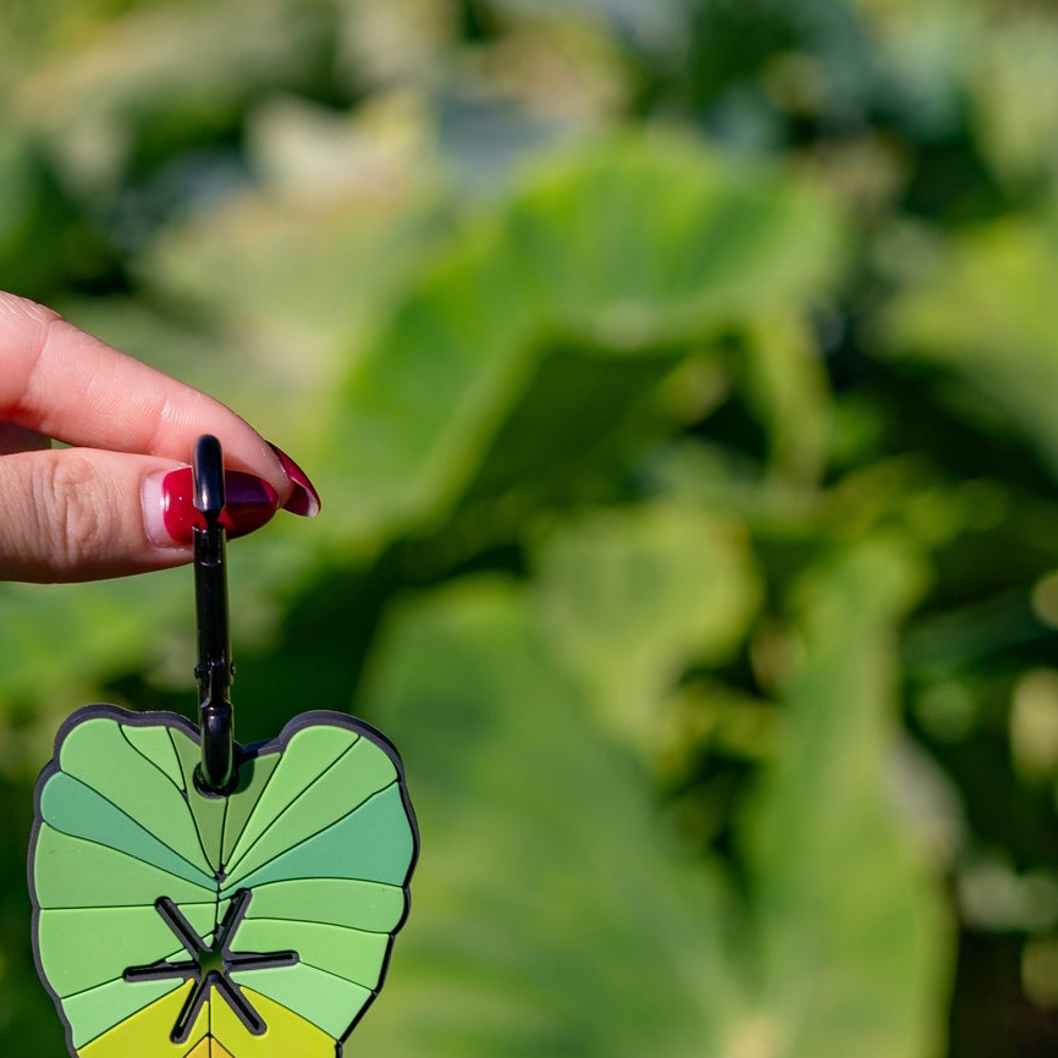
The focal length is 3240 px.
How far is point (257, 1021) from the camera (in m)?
0.50
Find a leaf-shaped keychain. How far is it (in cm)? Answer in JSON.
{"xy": [214, 896], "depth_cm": 49.5}
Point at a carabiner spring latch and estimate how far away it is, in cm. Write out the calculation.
Position in the image: (211, 623)
Edges: (207, 433), (218, 798)
Span in the image = √((218 − 207)² + (798 − 433)²) = 365 px
Real span ≈ 5.5 cm
Depth = focal length × real span / span in the image = 3240 × 5.5 / 365 = 48.8 cm
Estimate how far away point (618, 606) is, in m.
1.09
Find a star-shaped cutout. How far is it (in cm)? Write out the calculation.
Position in the image: (209, 966)
Edges: (130, 964), (265, 1023)
Span in the image = √((265 − 130)² + (1023 − 964)²) = 147 px
Real span ≈ 2.2 cm
Depth = focal length × real span / span in the image = 3240 × 2.2 / 147 = 48.5 cm
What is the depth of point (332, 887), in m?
0.49
